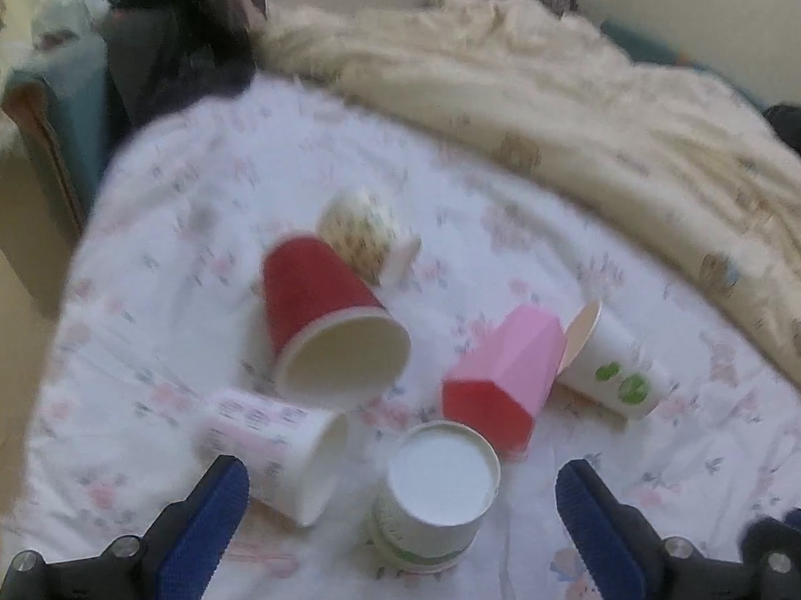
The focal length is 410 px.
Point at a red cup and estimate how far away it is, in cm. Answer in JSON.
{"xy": [326, 322], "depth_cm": 21.5}
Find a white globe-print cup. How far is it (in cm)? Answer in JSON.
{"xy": [617, 369], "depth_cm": 26.0}
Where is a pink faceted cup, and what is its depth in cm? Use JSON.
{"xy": [504, 382], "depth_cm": 22.9}
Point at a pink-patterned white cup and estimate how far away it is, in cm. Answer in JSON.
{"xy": [280, 448], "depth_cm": 18.9}
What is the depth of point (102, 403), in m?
0.239
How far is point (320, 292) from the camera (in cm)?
23.7
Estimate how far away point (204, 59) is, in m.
0.726
